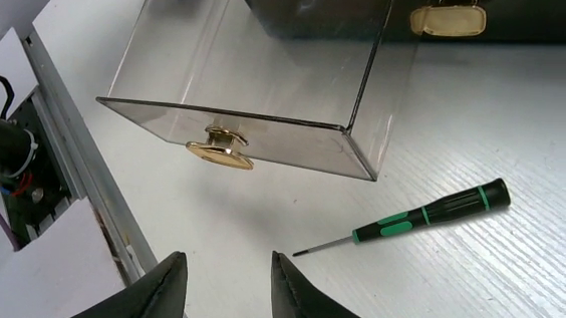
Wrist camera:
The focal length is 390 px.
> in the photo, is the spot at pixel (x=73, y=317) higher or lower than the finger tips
In the photo, the spot at pixel (x=73, y=317) appears lower than the finger tips.
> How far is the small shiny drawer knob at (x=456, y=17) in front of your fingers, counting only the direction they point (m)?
I'd say 0.175 m.
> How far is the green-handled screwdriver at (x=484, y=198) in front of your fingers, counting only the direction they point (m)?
I'd say 0.079 m.
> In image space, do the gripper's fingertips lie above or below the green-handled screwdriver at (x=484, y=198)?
In the image, the gripper's fingertips are below the green-handled screwdriver at (x=484, y=198).
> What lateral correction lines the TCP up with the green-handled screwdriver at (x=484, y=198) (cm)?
Maybe 15.2 cm right.
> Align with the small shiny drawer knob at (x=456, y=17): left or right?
The answer is right.
